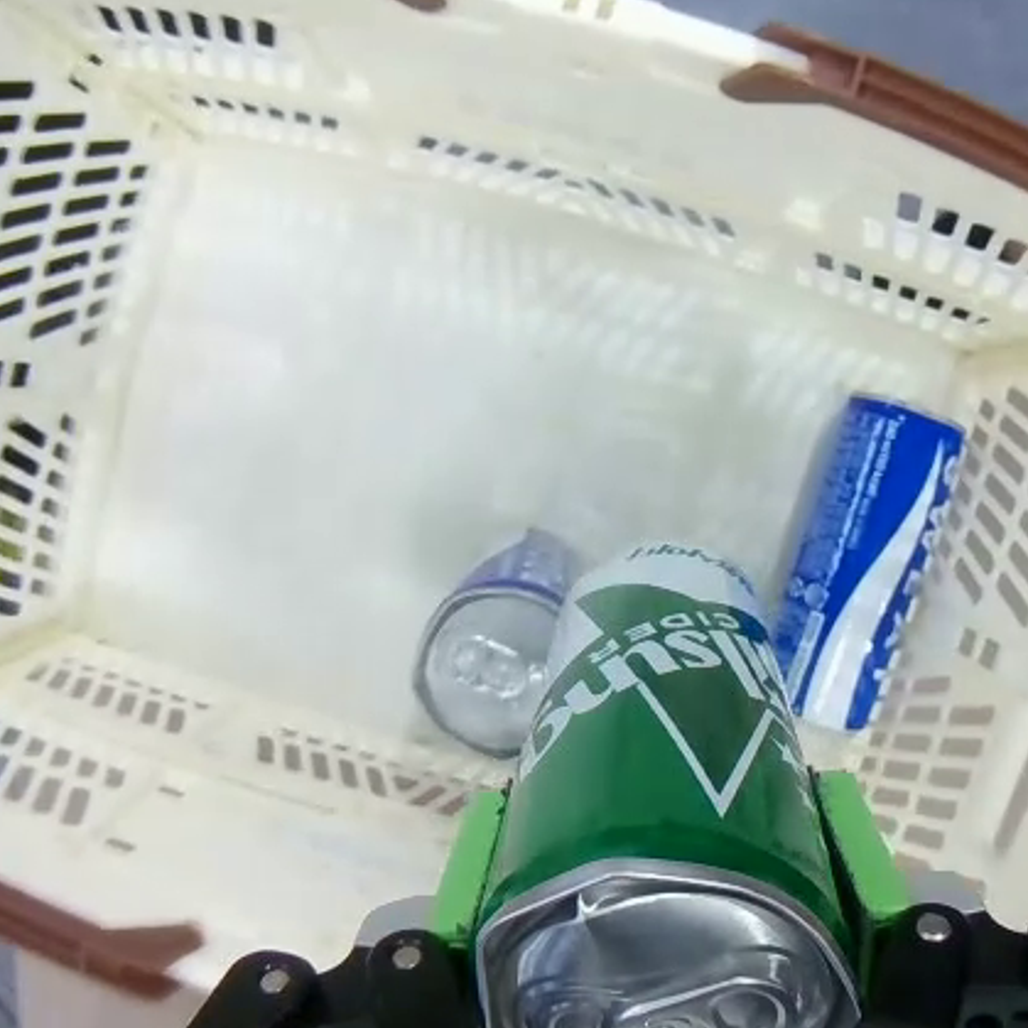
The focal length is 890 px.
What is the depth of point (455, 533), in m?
0.372
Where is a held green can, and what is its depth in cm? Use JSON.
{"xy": [658, 776], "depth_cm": 11.9}
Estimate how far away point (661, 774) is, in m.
0.119
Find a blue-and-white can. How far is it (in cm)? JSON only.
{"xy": [869, 565], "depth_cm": 33.3}
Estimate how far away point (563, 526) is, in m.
0.373
